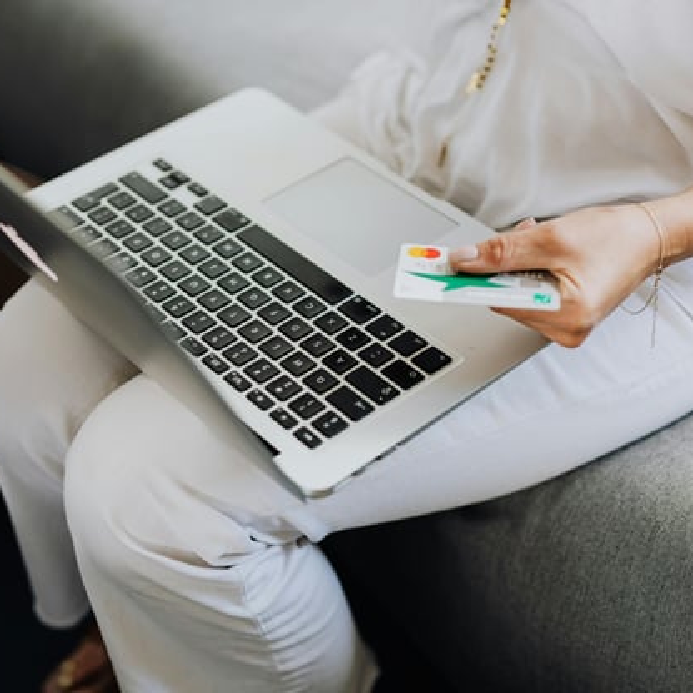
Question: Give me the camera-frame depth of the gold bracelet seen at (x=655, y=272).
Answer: 1.001 m

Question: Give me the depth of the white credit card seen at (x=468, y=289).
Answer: 0.952 m

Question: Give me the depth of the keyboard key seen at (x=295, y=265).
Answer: 1.039 m

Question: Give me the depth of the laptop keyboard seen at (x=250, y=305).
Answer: 1.021 m

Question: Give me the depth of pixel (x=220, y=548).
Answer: 1.004 m

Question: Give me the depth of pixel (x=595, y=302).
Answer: 0.949 m

